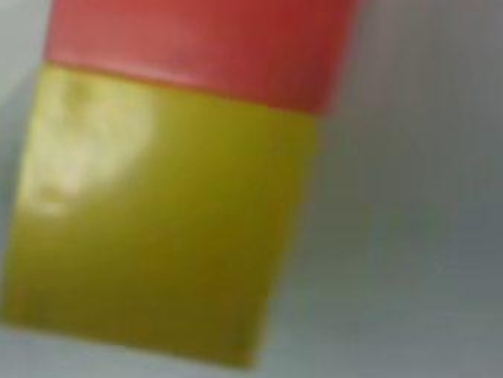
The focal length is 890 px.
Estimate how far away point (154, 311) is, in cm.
13.1
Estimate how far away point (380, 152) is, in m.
0.16
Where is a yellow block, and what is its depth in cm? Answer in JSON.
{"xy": [158, 192], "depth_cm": 12.8}
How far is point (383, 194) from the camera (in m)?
0.16
